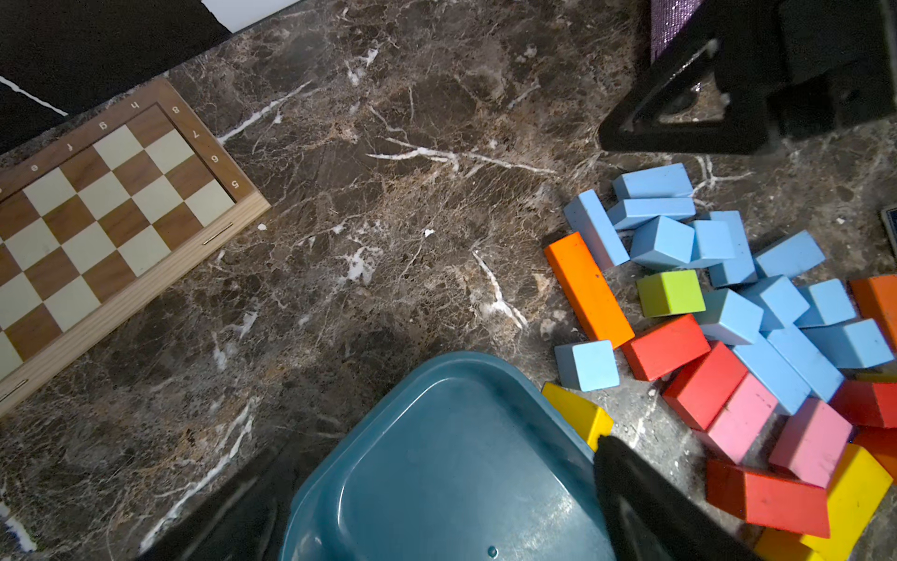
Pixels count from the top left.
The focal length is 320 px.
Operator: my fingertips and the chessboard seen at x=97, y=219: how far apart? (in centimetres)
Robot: 28.2 cm
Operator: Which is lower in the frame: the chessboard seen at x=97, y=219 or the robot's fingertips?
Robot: the robot's fingertips
